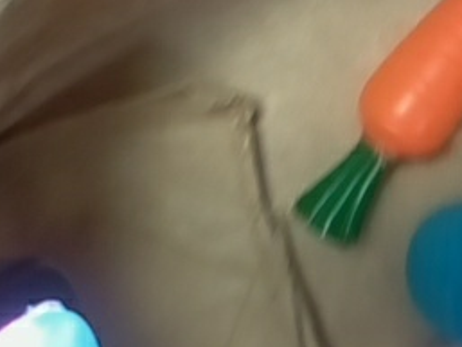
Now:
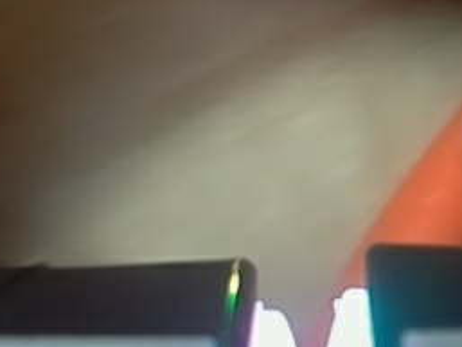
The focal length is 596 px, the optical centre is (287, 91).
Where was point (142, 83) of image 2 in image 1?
out of view
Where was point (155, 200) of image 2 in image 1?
[270, 41]
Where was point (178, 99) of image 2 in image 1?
out of view
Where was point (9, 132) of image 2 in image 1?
out of view
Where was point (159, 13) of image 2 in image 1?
out of view
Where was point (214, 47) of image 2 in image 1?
out of view
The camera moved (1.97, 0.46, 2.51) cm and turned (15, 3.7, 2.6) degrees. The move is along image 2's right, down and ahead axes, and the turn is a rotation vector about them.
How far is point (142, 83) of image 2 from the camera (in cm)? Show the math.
In image 1: out of view, so can't triangulate
Depth by eye ≈ 17.0 cm
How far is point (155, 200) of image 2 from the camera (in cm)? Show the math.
In image 1: (270, 41)
Lens distortion: small
With the camera's turn undone = (270, 41) rotated by (-15, -3.7, -2.6) degrees = (232, 200)
Shift in x = 232 − 155 = 77 px
Pixels from centre = 232 − 287 = -55 px
Depth = (focal length × move right − pixels from centre × move ahead) / shift = (596 × 1.97 − (-55) × 2.51) / 77 = (1174.12 − (-138.05)) / 77 = 1312.17 / 77 = 17.0 cm
